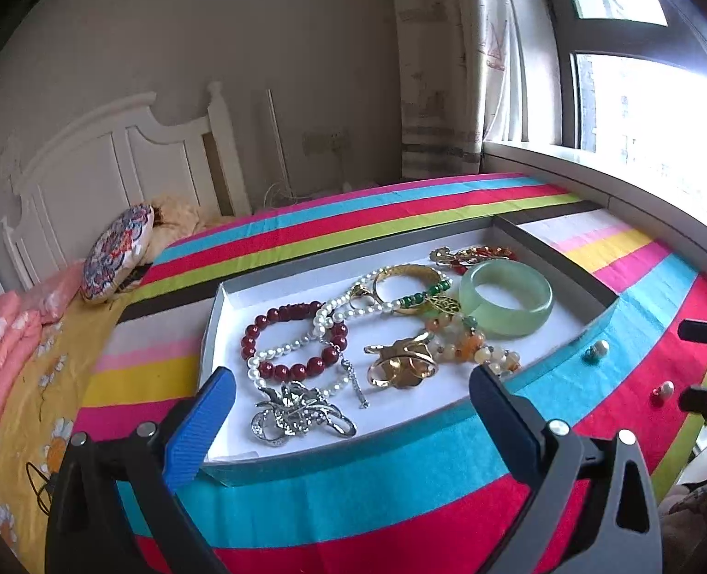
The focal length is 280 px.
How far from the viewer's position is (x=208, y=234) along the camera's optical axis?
465 millimetres

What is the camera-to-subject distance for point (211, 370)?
0.163 meters

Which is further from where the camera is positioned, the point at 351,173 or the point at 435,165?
the point at 351,173

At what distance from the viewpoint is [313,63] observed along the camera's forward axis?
33.76 inches

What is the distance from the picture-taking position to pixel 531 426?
6.4 cm

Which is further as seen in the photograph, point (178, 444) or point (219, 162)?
point (219, 162)

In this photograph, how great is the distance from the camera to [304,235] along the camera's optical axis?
383mm

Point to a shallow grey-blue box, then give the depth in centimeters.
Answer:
[529,235], 23.9 centimeters

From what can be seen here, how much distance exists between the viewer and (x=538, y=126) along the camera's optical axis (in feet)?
2.290

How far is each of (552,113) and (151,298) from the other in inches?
47.73

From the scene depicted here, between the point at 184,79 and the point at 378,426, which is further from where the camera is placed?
the point at 184,79

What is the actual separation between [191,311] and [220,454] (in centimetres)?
18.7

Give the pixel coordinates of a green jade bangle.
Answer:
(506, 297)

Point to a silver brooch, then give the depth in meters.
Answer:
[299, 415], 0.145 meters

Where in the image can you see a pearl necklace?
(335,313)

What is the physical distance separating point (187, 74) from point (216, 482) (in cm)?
126.9

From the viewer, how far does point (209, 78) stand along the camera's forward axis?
779 millimetres

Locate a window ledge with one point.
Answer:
[608,175]

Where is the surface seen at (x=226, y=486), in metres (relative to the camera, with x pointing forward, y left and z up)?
(0.119, 0.072, -0.112)

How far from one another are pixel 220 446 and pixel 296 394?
5.6 centimetres

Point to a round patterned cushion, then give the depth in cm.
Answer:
(116,253), 61.2 cm

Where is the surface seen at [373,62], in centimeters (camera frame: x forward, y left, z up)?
(89.7, -8.4, 92.0)

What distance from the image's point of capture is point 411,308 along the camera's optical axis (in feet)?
0.708
